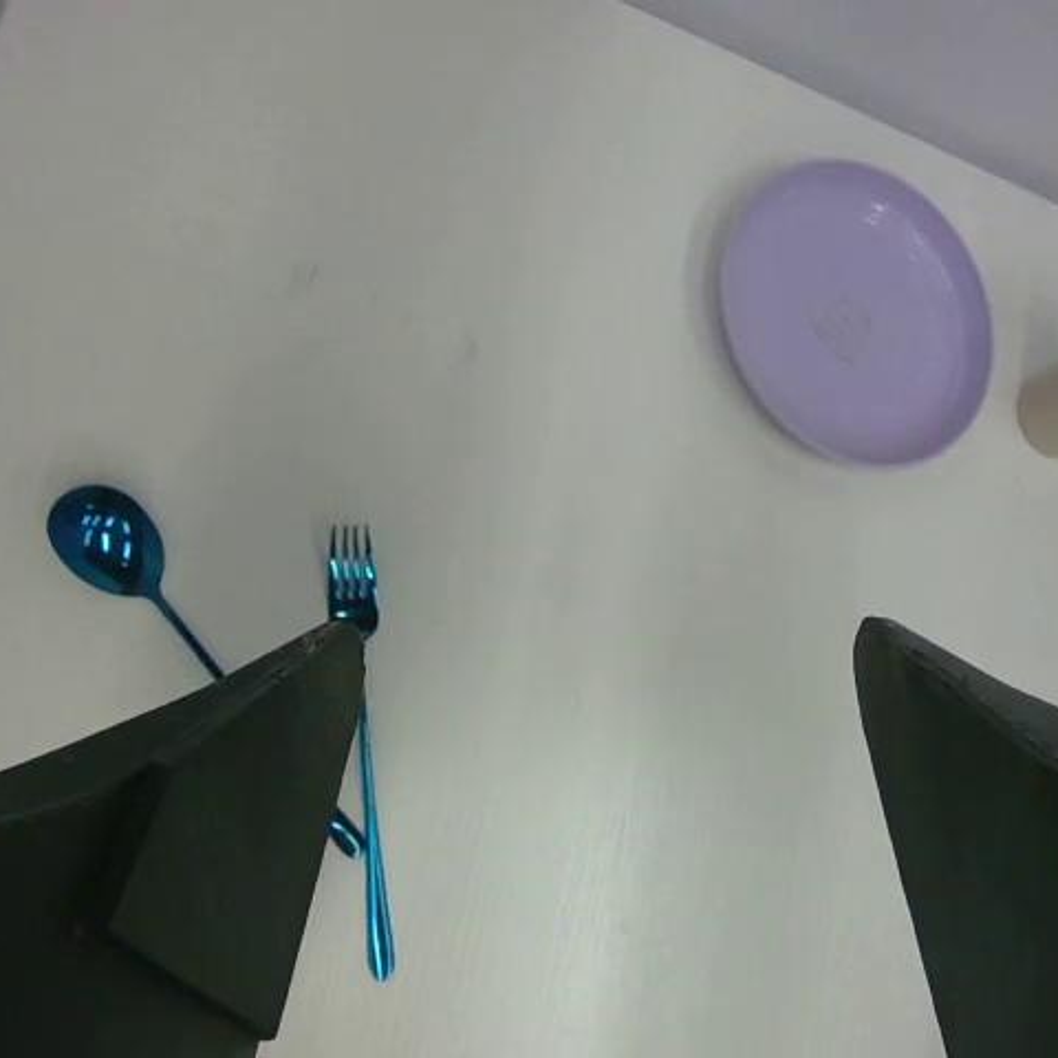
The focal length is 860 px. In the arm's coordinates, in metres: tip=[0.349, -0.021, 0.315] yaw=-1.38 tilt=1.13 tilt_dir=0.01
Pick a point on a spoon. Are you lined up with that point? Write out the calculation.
Spoon: pixel (104, 541)
Where the gripper would land if lowered vertically: (399, 695)
Offset right in the picture ≈ -0.132 m
Offset up in the picture ≈ 0.064 m
Picture right, in the arm's axes = (cos(yaw), sin(yaw)) = (cos(-1.38), sin(-1.38)) = (0.190, -0.982)
Picture up, in the arm's axes = (-sin(yaw), cos(yaw)) = (0.982, 0.190)
Move = offset right × picture right + offset up × picture up = -0.132 × (0.190, -0.982) + 0.064 × (0.982, 0.190) = (0.038, 0.142) m
Target = tip + move = (0.349, -0.021) + (0.038, 0.142) = (0.387, 0.121) m
Distance to move = √(0.038² + 0.142²) = 0.147 m
Lined up (within 0.02 m)? 0.147 ≥ 0.02, so no
